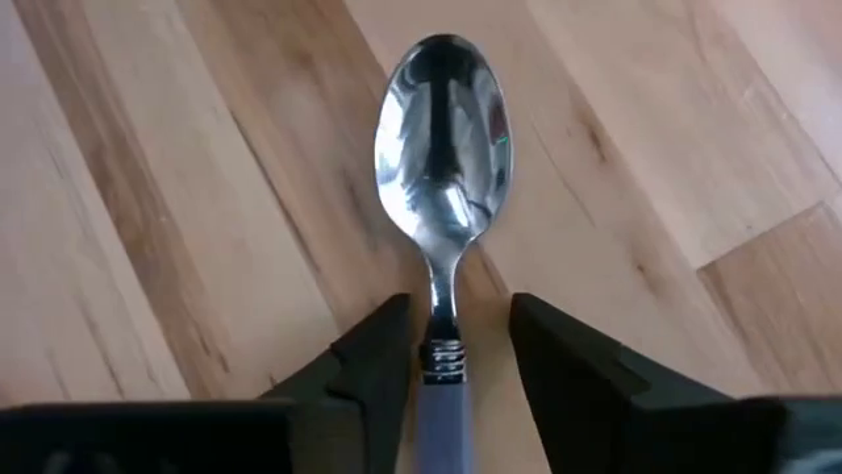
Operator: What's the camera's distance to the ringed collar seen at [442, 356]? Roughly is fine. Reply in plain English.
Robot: Along the camera's viewing axis, the ringed collar seen at [442, 356] is 4in out.
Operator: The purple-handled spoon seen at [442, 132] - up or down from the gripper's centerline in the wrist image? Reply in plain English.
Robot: Aiming the end effector at the purple-handled spoon seen at [442, 132] requires, in the camera image, a move up.
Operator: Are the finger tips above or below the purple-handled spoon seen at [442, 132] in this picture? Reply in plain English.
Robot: In the picture, the finger tips are below the purple-handled spoon seen at [442, 132].
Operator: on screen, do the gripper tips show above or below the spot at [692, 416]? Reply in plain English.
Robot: The gripper tips appear above the spot at [692, 416] in the photo.
